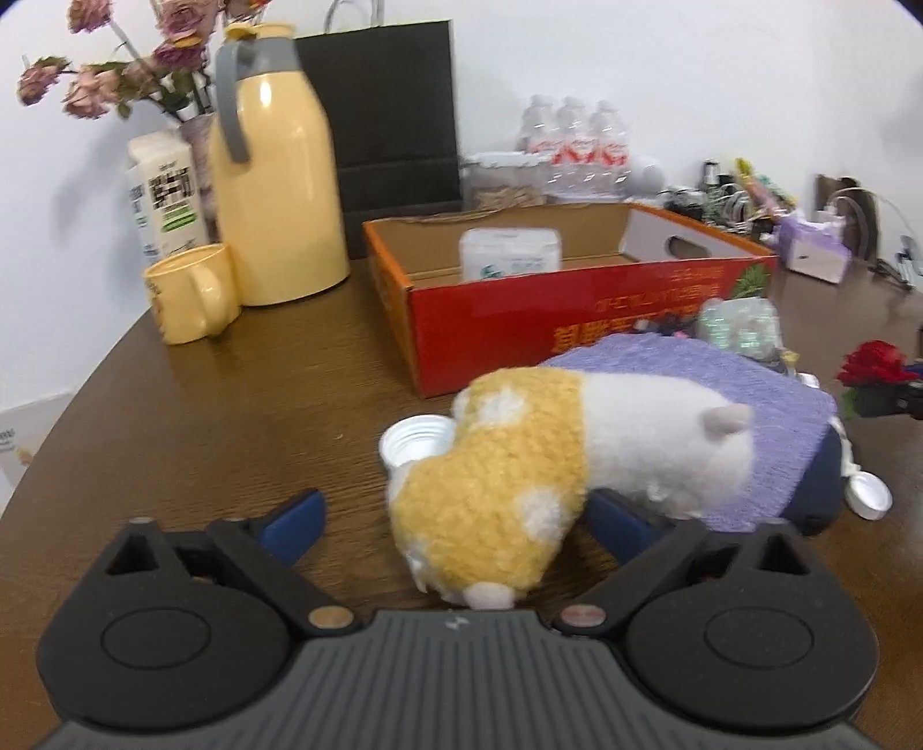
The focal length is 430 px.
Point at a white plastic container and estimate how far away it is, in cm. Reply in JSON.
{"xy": [491, 254], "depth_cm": 25.9}
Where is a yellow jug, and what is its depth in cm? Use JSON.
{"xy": [270, 149], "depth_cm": 34.5}
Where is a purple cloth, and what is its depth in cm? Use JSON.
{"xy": [793, 412], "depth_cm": 15.7}
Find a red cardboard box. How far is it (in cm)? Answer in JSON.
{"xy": [460, 340], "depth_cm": 24.6}
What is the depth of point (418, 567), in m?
0.126
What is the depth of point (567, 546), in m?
0.168
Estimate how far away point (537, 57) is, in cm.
56.0
